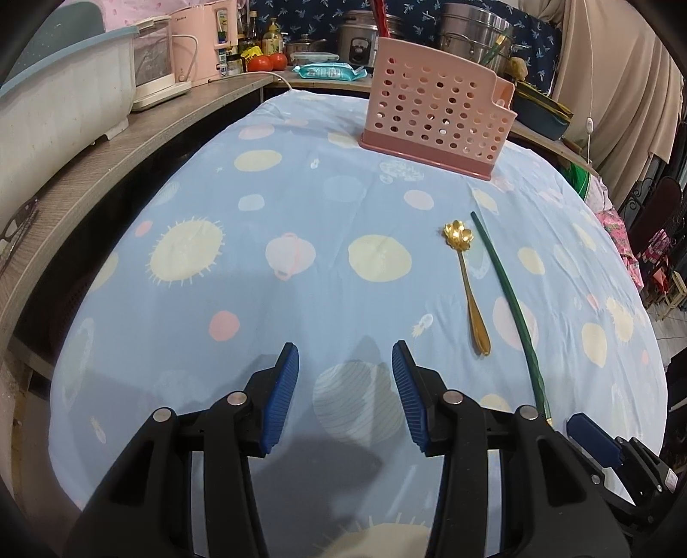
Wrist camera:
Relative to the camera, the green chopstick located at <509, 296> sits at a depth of eighteen centimetres.
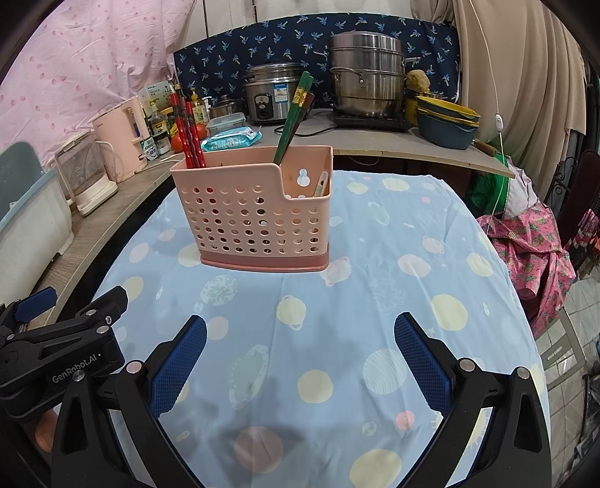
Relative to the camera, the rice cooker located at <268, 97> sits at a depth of seventy-three centimetres.
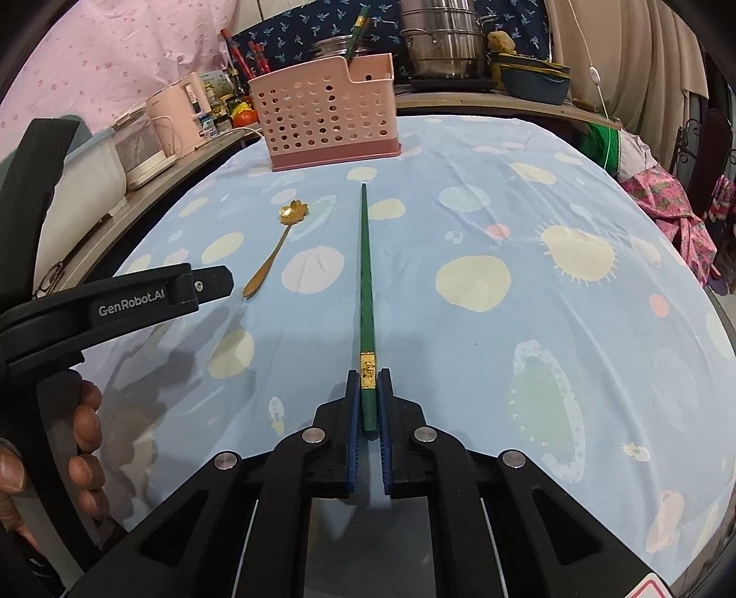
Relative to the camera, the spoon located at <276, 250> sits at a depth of twenty-two centimetres.
